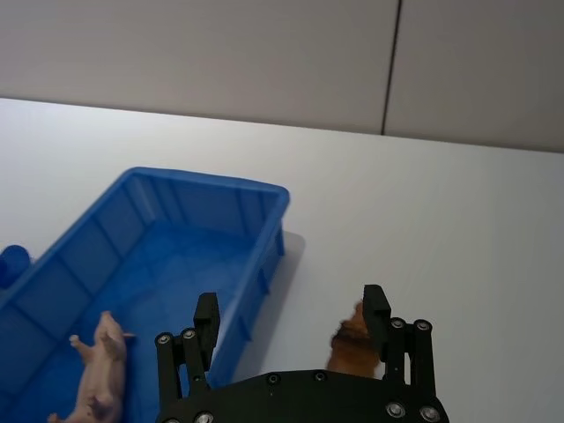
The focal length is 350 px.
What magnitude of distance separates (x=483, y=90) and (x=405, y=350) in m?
0.395

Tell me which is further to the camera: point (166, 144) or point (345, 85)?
point (166, 144)

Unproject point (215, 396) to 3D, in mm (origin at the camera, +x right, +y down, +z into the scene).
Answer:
(-21, 58, 108)

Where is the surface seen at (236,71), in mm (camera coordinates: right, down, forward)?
(-65, -207, 510)

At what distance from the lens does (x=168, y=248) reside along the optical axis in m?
0.368

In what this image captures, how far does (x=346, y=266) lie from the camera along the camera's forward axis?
33.8 cm

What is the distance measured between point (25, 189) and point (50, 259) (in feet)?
0.874

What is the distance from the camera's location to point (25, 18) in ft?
1.831

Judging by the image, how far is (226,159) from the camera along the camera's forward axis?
0.483 m

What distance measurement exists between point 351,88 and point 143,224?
0.321 metres

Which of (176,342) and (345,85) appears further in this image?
(345,85)

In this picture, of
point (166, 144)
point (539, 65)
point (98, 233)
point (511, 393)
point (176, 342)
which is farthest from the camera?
point (166, 144)

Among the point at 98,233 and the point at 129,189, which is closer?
the point at 98,233

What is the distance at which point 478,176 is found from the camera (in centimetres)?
41.2

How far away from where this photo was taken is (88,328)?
1.018ft

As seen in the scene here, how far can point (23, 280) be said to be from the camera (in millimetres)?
267

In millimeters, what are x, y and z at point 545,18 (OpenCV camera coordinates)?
(272, -199, 355)

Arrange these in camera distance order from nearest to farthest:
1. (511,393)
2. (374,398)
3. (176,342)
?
(374,398), (176,342), (511,393)

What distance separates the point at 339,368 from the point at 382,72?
1.214 ft

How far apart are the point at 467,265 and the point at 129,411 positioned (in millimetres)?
313

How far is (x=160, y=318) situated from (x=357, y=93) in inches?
14.65

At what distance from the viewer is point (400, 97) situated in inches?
18.09

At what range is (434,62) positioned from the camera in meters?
0.416
